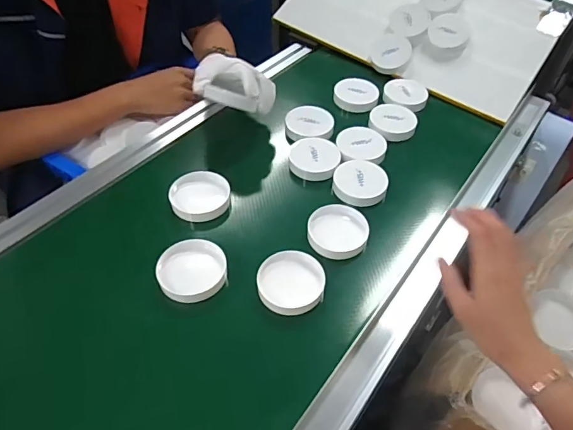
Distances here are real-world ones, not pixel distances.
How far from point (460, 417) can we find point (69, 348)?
50.7 cm

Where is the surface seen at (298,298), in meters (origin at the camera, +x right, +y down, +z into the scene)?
(0.015, 0.098, 0.520)

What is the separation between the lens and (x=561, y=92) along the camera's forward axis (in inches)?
80.35

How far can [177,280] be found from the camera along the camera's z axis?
53.0 centimetres

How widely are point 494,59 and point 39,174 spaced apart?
34.46 inches

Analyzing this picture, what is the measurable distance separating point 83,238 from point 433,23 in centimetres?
71.4

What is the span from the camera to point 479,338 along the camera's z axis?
0.41 m

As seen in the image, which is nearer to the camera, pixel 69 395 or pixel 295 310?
pixel 295 310

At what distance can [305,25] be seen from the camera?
0.92m

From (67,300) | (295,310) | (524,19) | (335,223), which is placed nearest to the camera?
(295,310)

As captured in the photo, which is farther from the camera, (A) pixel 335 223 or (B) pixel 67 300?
(B) pixel 67 300

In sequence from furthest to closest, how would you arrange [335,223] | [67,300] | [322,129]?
[322,129]
[67,300]
[335,223]

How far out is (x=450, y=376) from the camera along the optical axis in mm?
456

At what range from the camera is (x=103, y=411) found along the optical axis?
24.51 inches

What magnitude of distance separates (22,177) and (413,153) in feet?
2.38

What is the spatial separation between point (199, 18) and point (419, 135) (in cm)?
50.5

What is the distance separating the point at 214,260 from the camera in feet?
1.77

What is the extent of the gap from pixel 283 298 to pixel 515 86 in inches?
22.50

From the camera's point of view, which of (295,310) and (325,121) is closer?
(295,310)

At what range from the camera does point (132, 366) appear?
0.65 meters

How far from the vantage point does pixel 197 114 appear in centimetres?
76.6

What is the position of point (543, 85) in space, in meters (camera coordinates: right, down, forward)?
(0.731, -0.368, 1.206)

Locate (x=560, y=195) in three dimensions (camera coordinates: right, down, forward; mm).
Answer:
(393, -29, 607)
